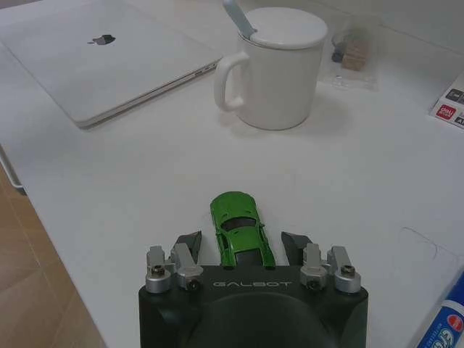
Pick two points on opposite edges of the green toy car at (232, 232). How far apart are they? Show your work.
Real size ≈ 3.5 cm
Edge pixels: (216, 236), (262, 226)
Apparent size = √((262 - 216)² + (236 - 226)²) = 47 px
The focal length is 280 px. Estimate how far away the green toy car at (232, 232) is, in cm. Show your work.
Depth = focal length · real size / apparent size = 280 · 3.5 / 47 = 20.9 cm
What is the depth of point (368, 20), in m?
0.486
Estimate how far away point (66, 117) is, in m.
0.324
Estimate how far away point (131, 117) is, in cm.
32.3
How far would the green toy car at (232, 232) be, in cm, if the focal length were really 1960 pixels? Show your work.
Depth = focal length · real size / apparent size = 1960 · 3.5 / 47 = 146.0 cm
